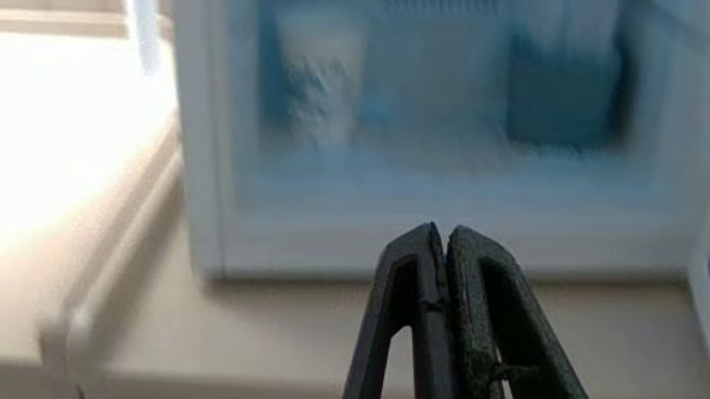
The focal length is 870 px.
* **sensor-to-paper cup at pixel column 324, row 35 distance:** 636 mm
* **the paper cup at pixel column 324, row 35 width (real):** 56 mm
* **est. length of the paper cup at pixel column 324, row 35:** 103 mm
